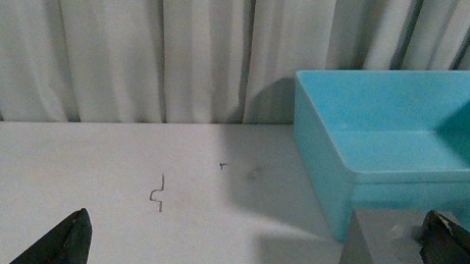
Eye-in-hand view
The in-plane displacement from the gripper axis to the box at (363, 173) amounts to 133 millimeters right and 153 millimeters down.
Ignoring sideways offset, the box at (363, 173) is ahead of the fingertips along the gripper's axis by 226 millimeters.
